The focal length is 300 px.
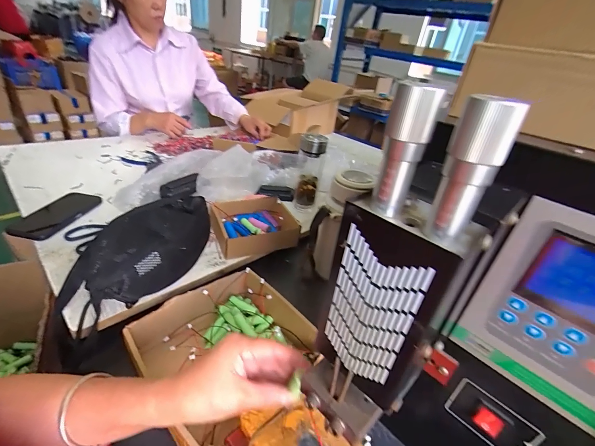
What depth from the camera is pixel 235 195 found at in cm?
76.1

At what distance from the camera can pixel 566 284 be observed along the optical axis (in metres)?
0.202

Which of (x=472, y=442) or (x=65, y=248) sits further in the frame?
(x=65, y=248)

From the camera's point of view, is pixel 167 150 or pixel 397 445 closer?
pixel 397 445

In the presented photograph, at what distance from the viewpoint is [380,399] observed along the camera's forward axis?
19.7 cm

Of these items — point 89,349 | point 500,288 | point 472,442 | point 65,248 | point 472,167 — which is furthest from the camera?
point 65,248

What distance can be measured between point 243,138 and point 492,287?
0.954 m

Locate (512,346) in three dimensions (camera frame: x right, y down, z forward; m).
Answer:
(0.172, 0.099, 0.238)

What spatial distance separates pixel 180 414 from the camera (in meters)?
0.244

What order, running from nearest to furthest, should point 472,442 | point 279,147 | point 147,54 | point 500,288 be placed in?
point 500,288, point 472,442, point 279,147, point 147,54

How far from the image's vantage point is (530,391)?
0.238m

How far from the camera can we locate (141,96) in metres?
1.154

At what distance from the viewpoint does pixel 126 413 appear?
0.249 m

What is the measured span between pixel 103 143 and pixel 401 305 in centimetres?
119.2

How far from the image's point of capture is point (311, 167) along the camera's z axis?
874 millimetres

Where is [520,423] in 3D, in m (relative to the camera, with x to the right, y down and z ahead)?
(0.191, 0.171, 0.253)

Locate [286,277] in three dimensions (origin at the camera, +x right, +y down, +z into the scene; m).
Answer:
(-0.023, 0.117, 0.630)

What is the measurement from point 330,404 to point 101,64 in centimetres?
133.4

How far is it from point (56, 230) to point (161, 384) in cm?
50.1

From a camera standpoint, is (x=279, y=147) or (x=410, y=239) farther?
(x=279, y=147)

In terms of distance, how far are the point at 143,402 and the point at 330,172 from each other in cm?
71.2

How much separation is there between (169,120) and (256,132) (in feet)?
1.037

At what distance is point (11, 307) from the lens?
0.643 metres
